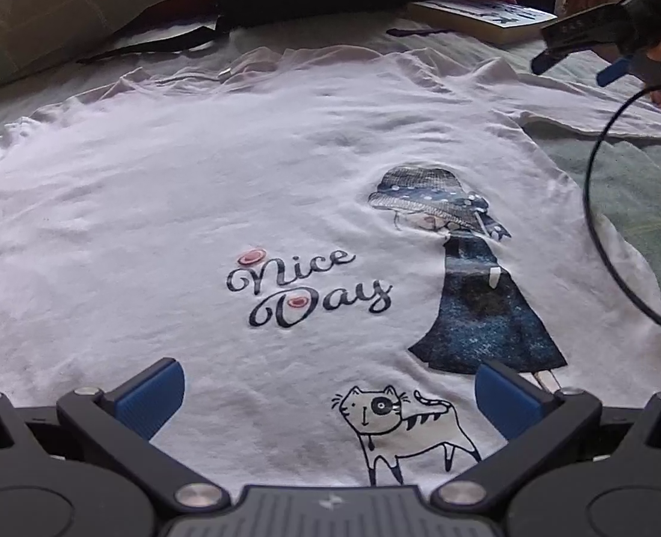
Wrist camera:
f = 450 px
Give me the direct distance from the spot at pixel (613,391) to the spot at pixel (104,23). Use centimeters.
around 72.9 cm
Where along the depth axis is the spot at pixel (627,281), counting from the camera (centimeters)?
around 22.1 cm
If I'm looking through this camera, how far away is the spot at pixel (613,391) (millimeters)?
around 174 mm
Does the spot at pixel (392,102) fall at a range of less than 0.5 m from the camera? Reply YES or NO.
YES
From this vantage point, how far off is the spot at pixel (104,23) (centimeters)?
around 53.7 cm
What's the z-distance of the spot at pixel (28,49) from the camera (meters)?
around 0.496 m
